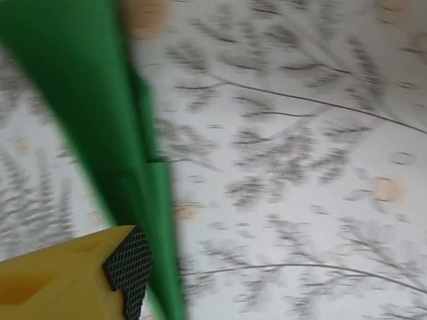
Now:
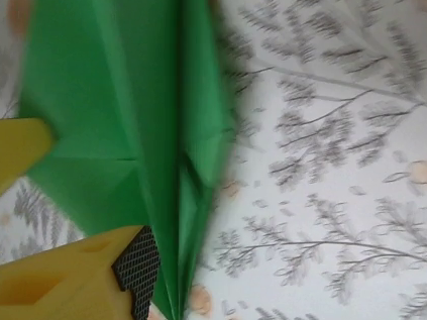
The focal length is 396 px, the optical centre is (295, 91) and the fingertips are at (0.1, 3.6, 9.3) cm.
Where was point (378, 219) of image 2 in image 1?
[341, 239]
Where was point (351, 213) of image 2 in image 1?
[314, 233]
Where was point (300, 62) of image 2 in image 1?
[257, 76]
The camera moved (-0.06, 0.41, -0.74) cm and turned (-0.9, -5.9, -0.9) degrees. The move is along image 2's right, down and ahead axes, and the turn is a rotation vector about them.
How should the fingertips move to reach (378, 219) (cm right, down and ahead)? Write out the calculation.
Match in image 1: (341, 239)
Lens distortion: small
With the camera's turn undone = (341, 239) rotated by (0.9, 5.9, 0.9) degrees = (380, 235)
Disparity in y = 235 - 219 = 16 px
Pixels from centre = 235 - 91 = 144 px
Depth = (focal length * move down - pixels from centre * move ahead) / disparity = (396 * 0.41 - 144 * (-0.74)) / 16 = (162.36 - (-106.56)) / 16 = 268.92 / 16 = 16.8 cm
Right of the camera = (x - centre x) * depth / focal length = (378 - 295) * 16.8 / 396 = 3.5 cm
Down from the camera = (y - centre y) * depth / focal length = (219 - 91) * 16.8 / 396 = 5.4 cm
Offset = (right, down, depth) - fingertips = (3.5, 5.4, 16.8) - (0.1, 3.6, 9.3) = (3.4, 1.8, 7.5) cm
Between the fingers? no
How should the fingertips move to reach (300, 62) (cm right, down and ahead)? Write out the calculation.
Match in image 1: (257, 76)
Lens distortion: small
With the camera's turn undone = (257, 76) rotated by (0.9, 5.9, 0.9) degrees = (298, 70)
Disparity in y = 70 - 62 = 8 px, too small to triangulate
Estimated depth ~ 17.4 cm
Right of the camera = (x - centre x) * depth / focal length = (300 - 295) * 17.4 / 396 = 0.2 cm
Down from the camera = (y - centre y) * depth / focal length = (62 - 91) * 17.4 / 396 = -1.3 cm
Offset = (right, down, depth) - fingertips = (0.2, -1.3, 17.4) - (0.1, 3.6, 9.3) = (0.1, -4.9, 8.1) cm
Between the fingers? no
